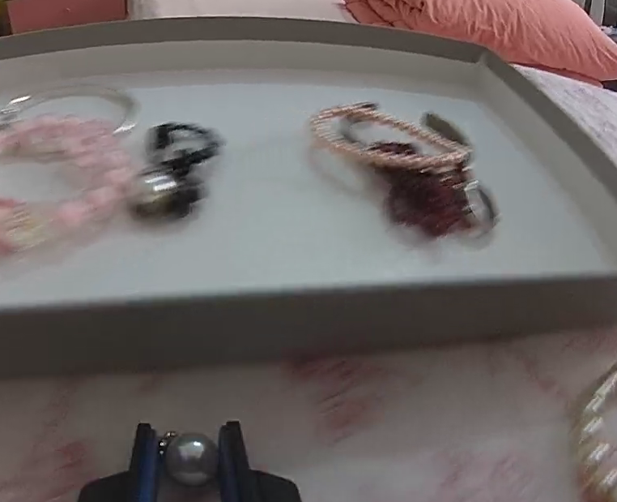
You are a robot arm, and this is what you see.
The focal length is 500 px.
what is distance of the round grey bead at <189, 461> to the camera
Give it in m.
0.108

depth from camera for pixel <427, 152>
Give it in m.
0.245

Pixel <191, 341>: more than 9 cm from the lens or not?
Yes

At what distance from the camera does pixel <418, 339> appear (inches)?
5.9

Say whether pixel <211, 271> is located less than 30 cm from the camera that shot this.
Yes

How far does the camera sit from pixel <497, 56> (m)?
0.304

